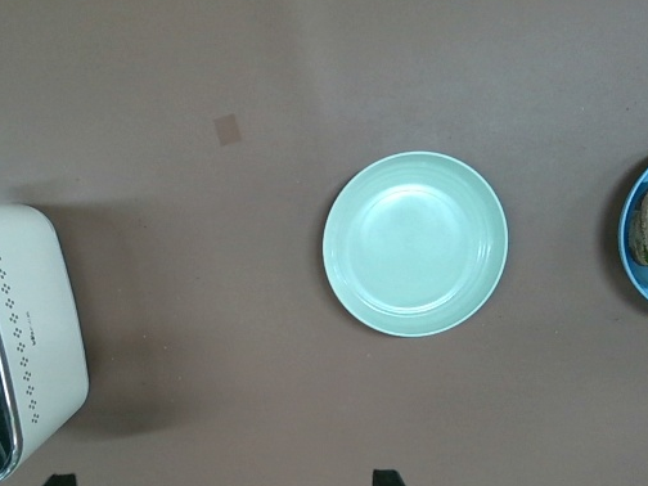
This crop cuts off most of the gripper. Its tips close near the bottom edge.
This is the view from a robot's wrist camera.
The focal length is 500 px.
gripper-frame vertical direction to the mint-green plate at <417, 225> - Up
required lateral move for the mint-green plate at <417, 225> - Right
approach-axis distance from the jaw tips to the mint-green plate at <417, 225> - 15.5 inches
